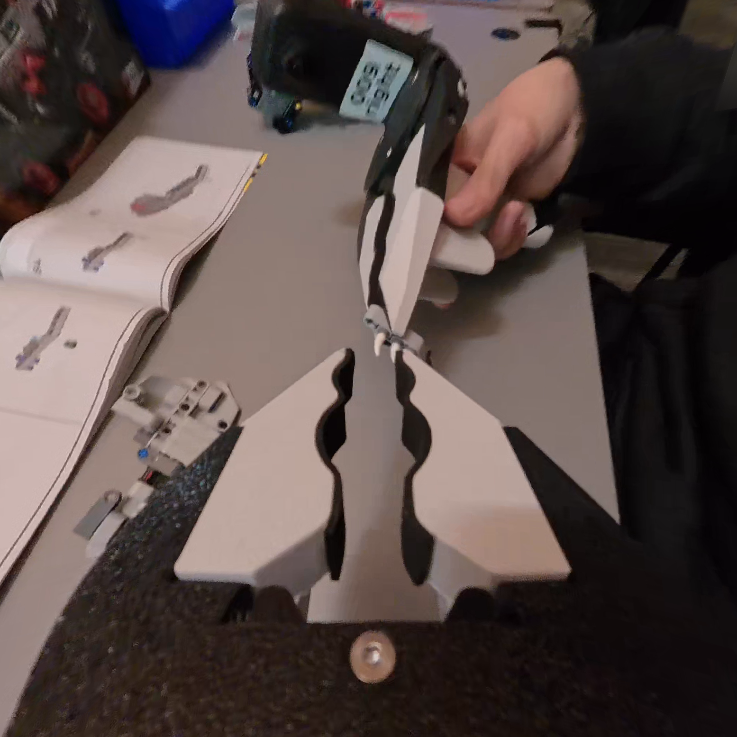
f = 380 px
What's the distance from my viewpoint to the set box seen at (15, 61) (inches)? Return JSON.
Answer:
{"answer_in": 11.7}
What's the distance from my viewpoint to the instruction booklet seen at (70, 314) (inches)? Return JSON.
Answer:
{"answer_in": 9.7}
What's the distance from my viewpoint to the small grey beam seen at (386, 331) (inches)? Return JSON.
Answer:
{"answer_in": 7.0}
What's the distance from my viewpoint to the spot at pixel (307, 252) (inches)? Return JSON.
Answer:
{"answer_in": 11.8}
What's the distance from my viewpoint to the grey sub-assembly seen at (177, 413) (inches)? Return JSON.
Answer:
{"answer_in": 8.5}
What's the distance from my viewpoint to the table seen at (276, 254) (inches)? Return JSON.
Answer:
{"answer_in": 11.7}
